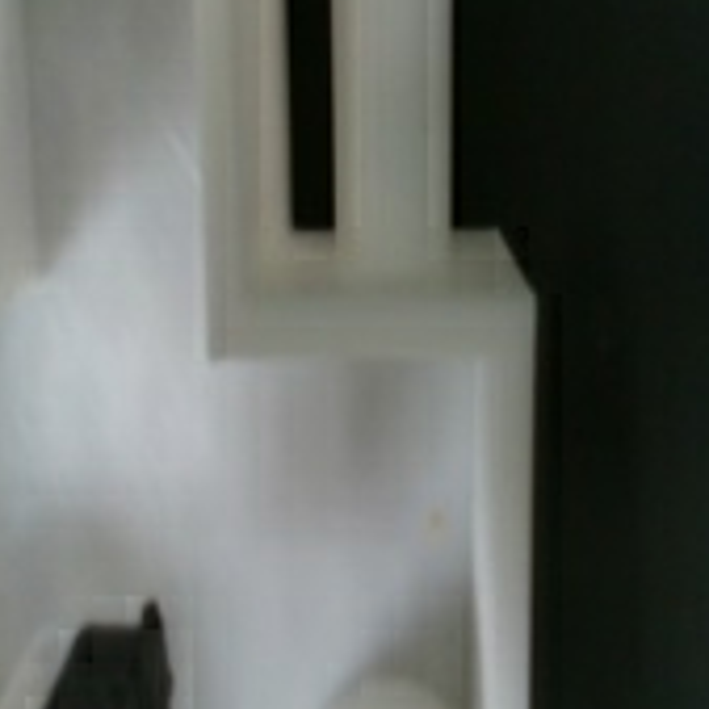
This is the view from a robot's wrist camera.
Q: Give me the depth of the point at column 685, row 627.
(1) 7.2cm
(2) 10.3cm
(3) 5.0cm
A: (2) 10.3cm
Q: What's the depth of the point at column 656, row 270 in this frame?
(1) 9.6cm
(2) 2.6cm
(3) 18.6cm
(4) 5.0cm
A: (1) 9.6cm
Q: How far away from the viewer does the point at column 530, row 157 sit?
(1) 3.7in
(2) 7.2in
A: (1) 3.7in
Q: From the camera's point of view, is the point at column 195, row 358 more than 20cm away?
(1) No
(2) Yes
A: (1) No
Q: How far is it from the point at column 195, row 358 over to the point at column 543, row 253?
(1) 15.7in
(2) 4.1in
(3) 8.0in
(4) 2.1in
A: (4) 2.1in
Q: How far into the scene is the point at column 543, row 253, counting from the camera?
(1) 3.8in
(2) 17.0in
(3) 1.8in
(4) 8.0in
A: (1) 3.8in
